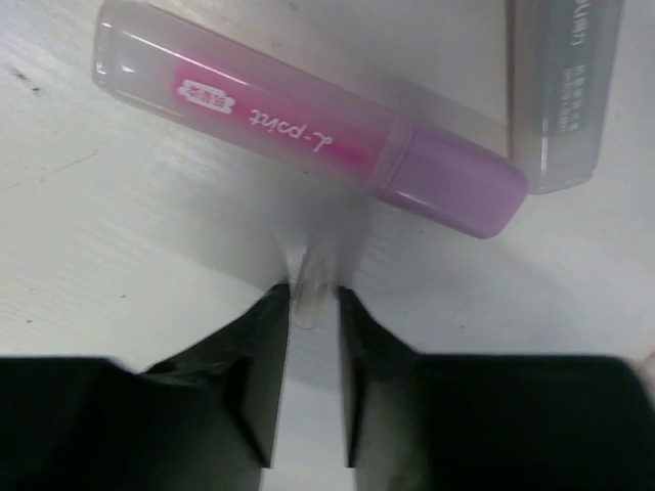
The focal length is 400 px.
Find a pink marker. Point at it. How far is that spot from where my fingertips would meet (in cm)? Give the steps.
Where the fingertips would meet: pixel (311, 294), depth ~ 14.9 cm
Pink marker: pixel (158, 61), depth ~ 9.3 cm
Ahead = object depth - fingertip depth = 9.3 - 14.9 = -5.6 cm
Right of the fingertips ~ -3.3 cm
Down from the fingertips ~ -6.0 cm
Straight-line distance = sqrt(ahead**2 + right**2 + down**2) = sqrt((-5.6)**2 + (-3.3)**2 + (-6.0)**2) = 8.8 cm
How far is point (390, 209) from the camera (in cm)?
13.3
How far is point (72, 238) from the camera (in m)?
0.132
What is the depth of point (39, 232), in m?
0.130
